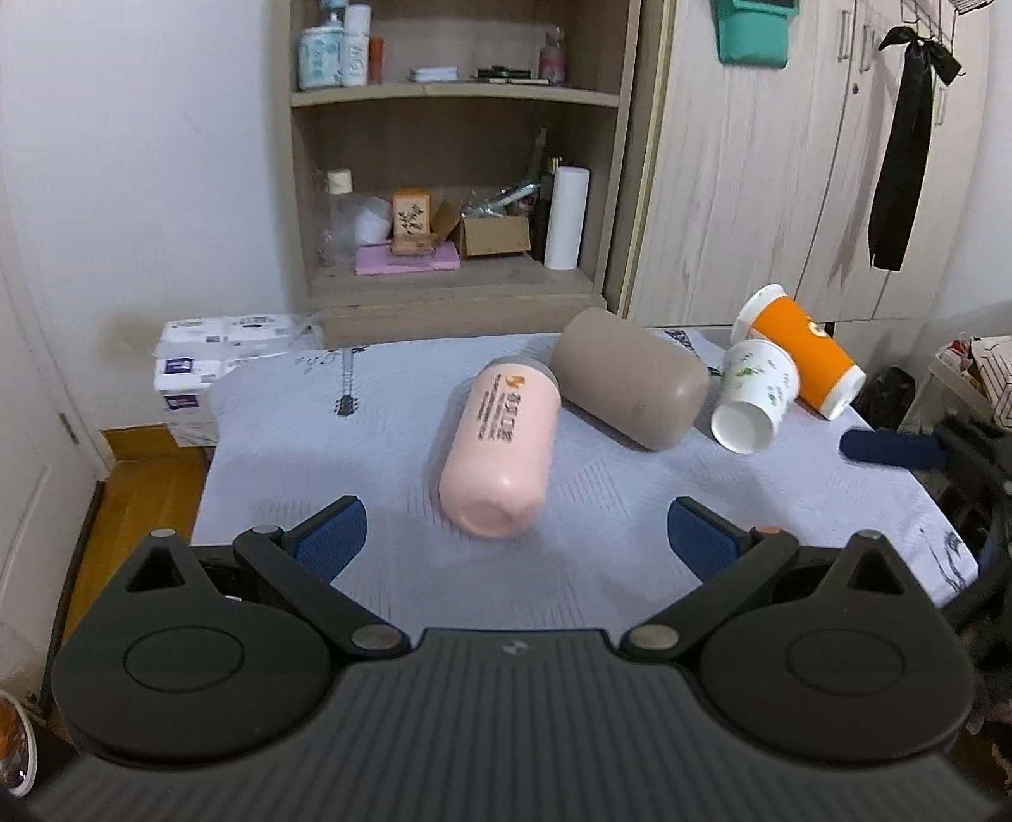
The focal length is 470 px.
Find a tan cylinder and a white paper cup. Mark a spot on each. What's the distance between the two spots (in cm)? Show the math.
Tan cylinder: pixel (641, 384), depth ≈ 30.5 cm
White paper cup: pixel (760, 384), depth ≈ 32.3 cm
Gap across the image ≈ 10.3 cm
Depth gap = 32.3 - 30.5 = 1.8 cm
Straight-line distance = √(gap across the image² + depth gap²) = √(10.3² + 1.8²) = 10.5 cm
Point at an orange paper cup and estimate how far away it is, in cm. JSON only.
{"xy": [830, 378], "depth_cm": 36.3}
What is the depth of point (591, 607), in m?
0.23
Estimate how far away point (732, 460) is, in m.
0.34
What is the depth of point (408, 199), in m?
0.78
